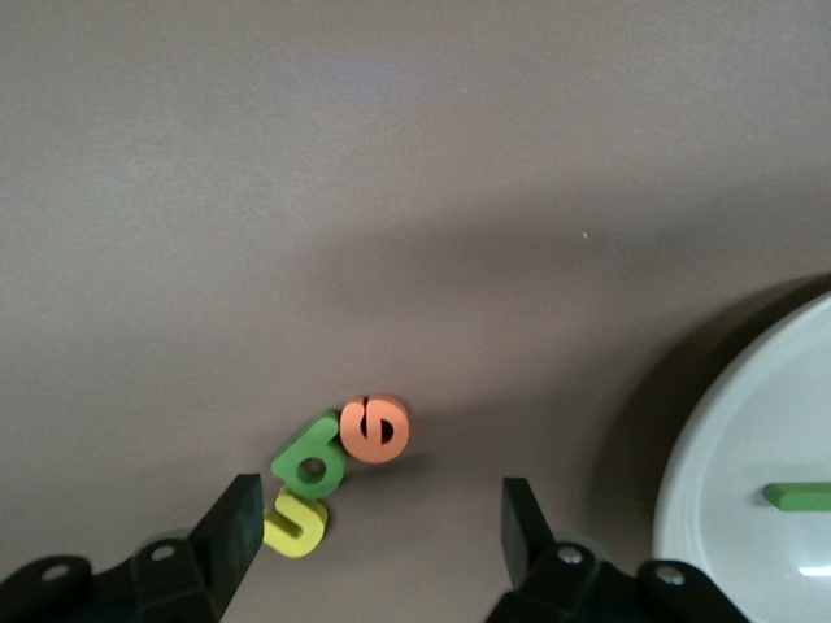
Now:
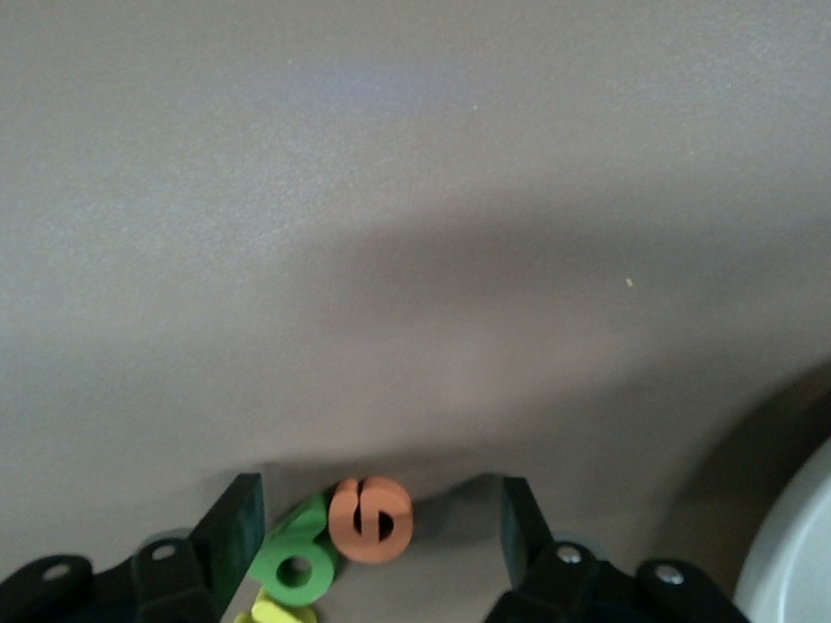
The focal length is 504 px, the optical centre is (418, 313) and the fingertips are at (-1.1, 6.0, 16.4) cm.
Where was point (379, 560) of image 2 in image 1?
[382, 459]
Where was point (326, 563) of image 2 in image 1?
[337, 463]
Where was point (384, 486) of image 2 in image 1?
[385, 400]
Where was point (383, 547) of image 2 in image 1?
[385, 448]
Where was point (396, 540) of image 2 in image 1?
[396, 443]
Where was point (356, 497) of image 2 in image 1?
[362, 408]
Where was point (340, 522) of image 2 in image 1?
[350, 428]
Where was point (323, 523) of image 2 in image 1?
[336, 430]
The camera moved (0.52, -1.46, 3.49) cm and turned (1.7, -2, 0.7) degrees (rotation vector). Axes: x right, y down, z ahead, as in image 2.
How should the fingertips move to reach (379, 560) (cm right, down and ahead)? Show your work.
In image 1: (382, 459)
Lens distortion: small
With the camera's turn undone = (382, 459) rotated by (-1.7, 2, -0.7) degrees = (401, 475)
Parallax in y = 475 - 560 = -85 px
Pixels from centre = 475 - 313 = 162 px
Depth = (focal length * move down - pixels from centre * move ahead) / parallax = (504 * (-1.46) - 162 * 3.49) / (-85) = (-735.84 - 565.38) / (-85) = -1301.22 / (-85) = 15.3 cm
Right of the camera = (x - centre x) * depth / focal length = (379 - 418) * 15.3 / 504 = -1.2 cm
Down from the camera = (y - centre y) * depth / focal length = (560 - 313) * 15.3 / 504 = 7.5 cm
From the fingertips = (right, down, depth) - fingertips = (-1.2, 7.5, 15.3) - (-1.1, 6.0, 16.4) = (-0.1, 1.5, -1.1) cm
Between the fingers? maybe
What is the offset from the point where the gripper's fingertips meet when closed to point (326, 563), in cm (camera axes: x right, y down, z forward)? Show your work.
In image 1: (337, 463)
Lens distortion: small
With the camera's turn undone = (337, 463) rotated by (-1.7, 2, -0.7) degrees = (356, 480)
Parallax in y = 480 - 563 = -83 px
Pixels from centre = 480 - 313 = 167 px
Depth = (focal length * move down - pixels from centre * move ahead) / parallax = (504 * (-1.46) - 167 * 3.49) / (-83) = (-735.84 - 582.83) / (-83) = -1318.67 / (-83) = 15.9 cm
Right of the camera = (x - centre x) * depth / focal length = (326 - 418) * 15.9 / 504 = -2.9 cm
Down from the camera = (y - centre y) * depth / focal length = (563 - 313) * 15.9 / 504 = 7.9 cm
From the fingertips = (right, down, depth) - fingertips = (-2.9, 7.9, 15.9) - (-1.1, 6.0, 16.4) = (-1.8, 1.9, -0.5) cm
Between the fingers? no
